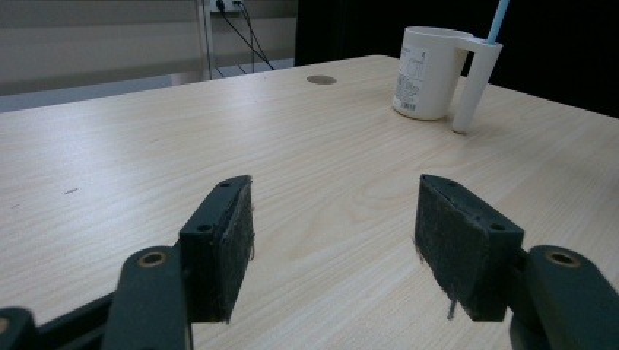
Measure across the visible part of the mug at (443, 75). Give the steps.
True size ≈ 9.6 cm
Opposite edges: (400, 62), (483, 89)
Size in the image = √((483 - 400)² + (89 - 62)²) = 87 px
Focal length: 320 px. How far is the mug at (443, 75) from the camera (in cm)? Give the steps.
Depth = focal length × true size / size in the image = 320 × 9.6 / 87 = 35.3 cm
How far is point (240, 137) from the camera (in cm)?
32.1
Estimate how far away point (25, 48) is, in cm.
111.8
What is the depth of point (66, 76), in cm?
123.3
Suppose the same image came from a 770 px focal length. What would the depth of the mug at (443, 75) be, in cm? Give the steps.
Depth = focal length × true size / size in the image = 770 × 9.6 / 87 = 85.0 cm
